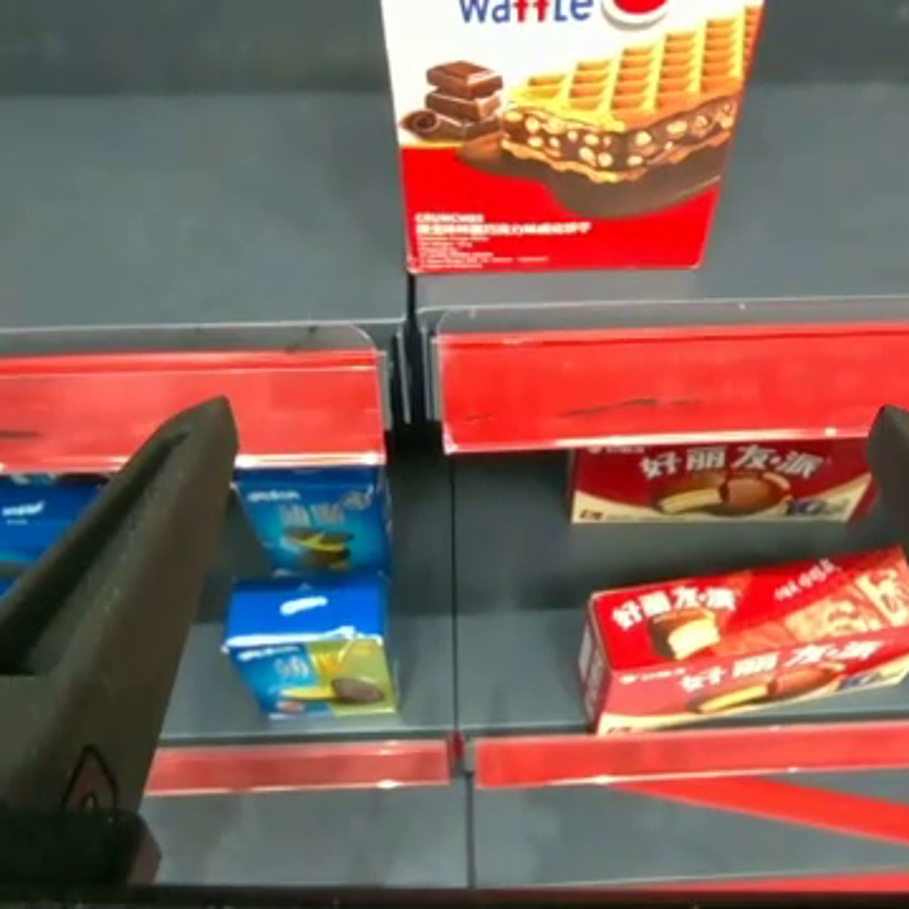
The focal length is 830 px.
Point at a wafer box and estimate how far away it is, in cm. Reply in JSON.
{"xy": [566, 97], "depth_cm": 22.9}
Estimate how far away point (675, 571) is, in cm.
67.8
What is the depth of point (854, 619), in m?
0.542
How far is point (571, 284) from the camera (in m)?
0.280
